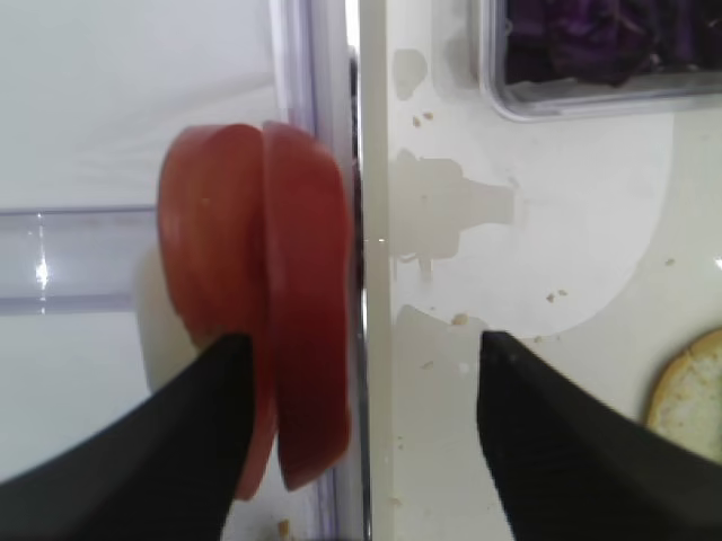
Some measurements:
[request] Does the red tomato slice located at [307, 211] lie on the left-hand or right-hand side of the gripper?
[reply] Left
